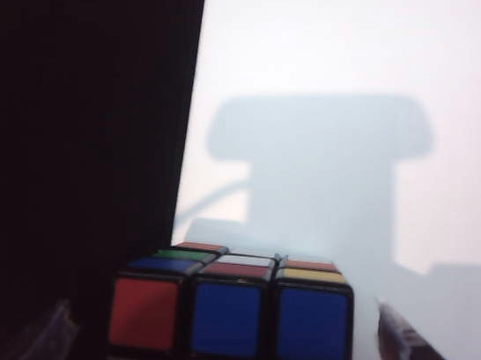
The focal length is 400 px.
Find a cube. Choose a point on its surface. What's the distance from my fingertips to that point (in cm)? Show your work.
Where the fingertips would meet: pixel (221, 303), depth ≈ 9.6 cm
Cube: pixel (313, 300), depth ≈ 9.3 cm
Forward = object depth - fingertip depth = 9.3 - 9.6 = -0.3 cm
Right of the fingertips ≈ 2.1 cm
Down from the fingertips ≈ -0.2 cm
Distance = √(forward² + right² + down²) = √((-0.3)² + 2.1² + (-0.2)²) = 2.1 cm
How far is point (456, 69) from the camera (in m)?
0.154
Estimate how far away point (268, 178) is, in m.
0.156
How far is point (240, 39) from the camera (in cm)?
16.5
